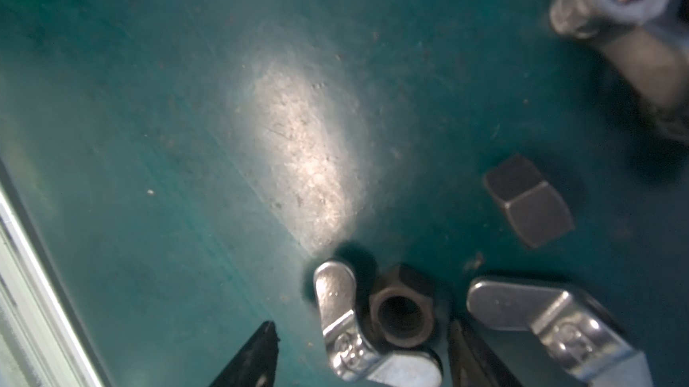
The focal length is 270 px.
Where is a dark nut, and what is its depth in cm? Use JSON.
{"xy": [403, 290], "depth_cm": 8.6}
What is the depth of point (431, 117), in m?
0.08
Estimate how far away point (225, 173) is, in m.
0.10
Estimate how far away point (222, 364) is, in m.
0.13
